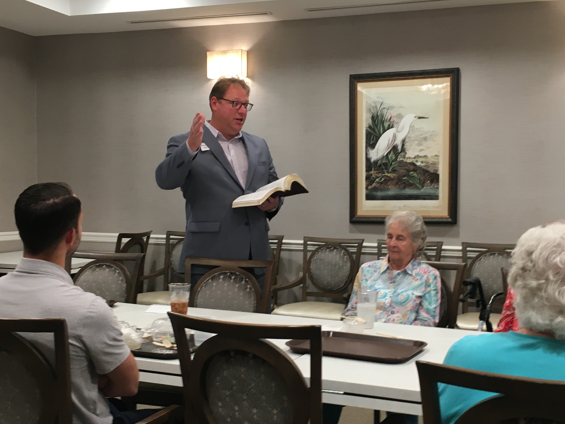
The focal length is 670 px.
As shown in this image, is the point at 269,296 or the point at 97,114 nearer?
the point at 269,296

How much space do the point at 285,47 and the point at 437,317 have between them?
308cm

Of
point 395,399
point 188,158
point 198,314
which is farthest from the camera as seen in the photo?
point 188,158

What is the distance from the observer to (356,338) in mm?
2273

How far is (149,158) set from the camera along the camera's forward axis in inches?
229

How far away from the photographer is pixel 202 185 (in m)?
3.55

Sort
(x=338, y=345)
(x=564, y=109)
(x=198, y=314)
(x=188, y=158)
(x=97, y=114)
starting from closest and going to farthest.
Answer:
(x=338, y=345) → (x=198, y=314) → (x=188, y=158) → (x=564, y=109) → (x=97, y=114)

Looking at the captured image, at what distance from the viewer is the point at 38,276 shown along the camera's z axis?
1812mm

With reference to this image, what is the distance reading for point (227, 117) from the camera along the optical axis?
140 inches

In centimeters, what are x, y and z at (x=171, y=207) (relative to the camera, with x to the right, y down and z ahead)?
(-96, -4, 577)

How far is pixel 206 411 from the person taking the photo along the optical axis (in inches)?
66.5

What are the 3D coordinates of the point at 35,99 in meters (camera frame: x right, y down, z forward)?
(-2.27, -1.03, 6.24)

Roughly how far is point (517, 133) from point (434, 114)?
1.98 ft

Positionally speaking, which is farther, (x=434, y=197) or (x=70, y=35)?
(x=70, y=35)

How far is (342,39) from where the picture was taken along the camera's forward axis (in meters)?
5.21

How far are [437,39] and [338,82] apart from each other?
805 millimetres

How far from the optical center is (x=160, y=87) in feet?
18.9

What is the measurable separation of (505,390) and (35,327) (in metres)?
1.08

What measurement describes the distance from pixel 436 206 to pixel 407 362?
3.10m

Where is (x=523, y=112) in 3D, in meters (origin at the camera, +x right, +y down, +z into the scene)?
(1.72, -0.71, 4.76)

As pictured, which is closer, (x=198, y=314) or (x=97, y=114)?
(x=198, y=314)

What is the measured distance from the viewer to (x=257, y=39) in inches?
215

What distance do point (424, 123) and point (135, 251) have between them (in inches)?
99.4
